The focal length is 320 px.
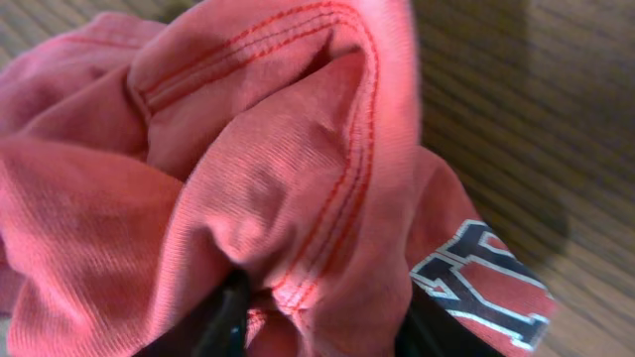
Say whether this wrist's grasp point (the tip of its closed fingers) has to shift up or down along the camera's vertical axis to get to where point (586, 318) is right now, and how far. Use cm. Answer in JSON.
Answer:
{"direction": "down", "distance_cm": 1.9}

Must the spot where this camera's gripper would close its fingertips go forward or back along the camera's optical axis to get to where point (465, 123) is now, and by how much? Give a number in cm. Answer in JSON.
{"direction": "forward", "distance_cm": 3.1}

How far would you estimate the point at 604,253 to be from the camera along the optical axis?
11.7 cm

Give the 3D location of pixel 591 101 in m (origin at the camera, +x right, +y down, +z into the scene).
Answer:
(0.098, -0.027, 0.112)

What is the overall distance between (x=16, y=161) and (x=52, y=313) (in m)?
0.04

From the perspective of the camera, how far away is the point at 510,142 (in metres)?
0.12

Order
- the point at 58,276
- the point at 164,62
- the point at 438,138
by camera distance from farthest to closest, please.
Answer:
1. the point at 438,138
2. the point at 164,62
3. the point at 58,276

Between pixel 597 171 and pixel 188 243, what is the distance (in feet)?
0.45

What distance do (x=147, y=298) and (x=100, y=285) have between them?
12 mm

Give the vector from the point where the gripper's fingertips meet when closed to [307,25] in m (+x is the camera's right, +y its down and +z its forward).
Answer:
(-0.002, -0.080, 0.001)

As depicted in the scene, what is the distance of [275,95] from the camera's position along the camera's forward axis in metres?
0.09

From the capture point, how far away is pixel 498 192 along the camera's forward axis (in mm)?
126

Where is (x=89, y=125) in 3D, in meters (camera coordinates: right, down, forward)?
(-0.070, -0.016, 0.099)

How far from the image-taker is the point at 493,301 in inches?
4.02

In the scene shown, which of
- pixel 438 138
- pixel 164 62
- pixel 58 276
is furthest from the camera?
pixel 438 138

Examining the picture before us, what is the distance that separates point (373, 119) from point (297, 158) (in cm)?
2.2

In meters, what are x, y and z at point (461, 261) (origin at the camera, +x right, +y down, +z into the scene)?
(0.048, 0.027, 0.104)

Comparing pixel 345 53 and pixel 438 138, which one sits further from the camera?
pixel 438 138

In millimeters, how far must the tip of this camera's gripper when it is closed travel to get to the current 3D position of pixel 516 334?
67

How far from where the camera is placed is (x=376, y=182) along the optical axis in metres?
0.08

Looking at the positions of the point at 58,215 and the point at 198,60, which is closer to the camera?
the point at 58,215

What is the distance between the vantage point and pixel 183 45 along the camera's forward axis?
0.10 metres

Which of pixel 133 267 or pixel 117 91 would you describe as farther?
pixel 117 91

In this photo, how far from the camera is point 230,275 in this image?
3.17 inches

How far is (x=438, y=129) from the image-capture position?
13.0 centimetres

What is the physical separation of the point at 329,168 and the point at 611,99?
0.350 ft
